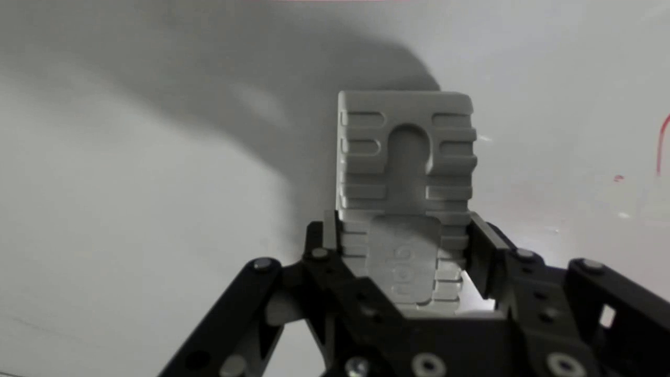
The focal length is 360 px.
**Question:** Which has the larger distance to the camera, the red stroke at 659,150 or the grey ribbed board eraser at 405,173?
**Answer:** red stroke

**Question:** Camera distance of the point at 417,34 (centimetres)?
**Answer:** 17

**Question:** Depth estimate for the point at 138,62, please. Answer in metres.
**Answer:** 0.17

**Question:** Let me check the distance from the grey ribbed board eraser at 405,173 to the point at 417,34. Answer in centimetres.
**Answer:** 7

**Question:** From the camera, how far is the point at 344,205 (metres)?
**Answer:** 0.15

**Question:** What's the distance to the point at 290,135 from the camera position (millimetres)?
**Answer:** 184

